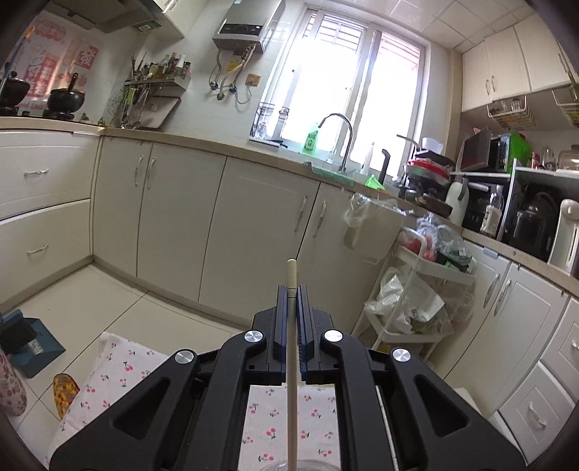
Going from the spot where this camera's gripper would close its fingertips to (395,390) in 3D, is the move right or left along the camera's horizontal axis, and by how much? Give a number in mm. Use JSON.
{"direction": "right", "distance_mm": 35}

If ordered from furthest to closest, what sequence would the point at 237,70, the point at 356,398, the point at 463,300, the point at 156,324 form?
1. the point at 237,70
2. the point at 156,324
3. the point at 463,300
4. the point at 356,398

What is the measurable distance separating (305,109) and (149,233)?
1.231 metres

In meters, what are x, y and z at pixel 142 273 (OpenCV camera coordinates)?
(-0.737, 0.191, 0.945)

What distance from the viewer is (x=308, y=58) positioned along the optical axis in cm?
125.9

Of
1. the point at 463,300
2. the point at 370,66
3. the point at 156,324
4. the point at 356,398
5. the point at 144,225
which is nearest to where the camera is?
the point at 356,398

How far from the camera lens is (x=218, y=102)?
1226mm

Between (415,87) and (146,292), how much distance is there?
226.8 cm

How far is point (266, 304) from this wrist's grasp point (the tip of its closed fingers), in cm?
87.0

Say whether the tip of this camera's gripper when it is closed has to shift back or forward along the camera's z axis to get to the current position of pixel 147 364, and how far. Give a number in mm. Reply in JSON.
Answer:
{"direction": "forward", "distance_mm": 110}

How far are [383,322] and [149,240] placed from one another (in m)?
1.053

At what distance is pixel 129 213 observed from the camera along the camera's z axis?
2.833ft

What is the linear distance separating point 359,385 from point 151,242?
3.511 feet

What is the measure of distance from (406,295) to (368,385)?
2.450 feet

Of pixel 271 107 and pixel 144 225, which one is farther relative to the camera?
pixel 271 107

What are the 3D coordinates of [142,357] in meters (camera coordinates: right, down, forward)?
(-0.220, 0.183, 0.247)

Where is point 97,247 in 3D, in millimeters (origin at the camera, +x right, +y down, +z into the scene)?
(-1071, 66, 916)

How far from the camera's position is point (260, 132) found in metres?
1.314

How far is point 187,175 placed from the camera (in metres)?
0.821

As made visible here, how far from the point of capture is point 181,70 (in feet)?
3.463

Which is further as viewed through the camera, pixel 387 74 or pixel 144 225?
pixel 387 74

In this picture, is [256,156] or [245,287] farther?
[245,287]

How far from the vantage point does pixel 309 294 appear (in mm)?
920

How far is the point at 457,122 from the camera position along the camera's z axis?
3.678ft

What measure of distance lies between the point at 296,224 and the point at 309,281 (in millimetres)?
244

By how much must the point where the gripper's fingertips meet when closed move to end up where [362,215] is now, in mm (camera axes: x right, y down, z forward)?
(251, -105, 594)

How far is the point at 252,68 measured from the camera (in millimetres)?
1165
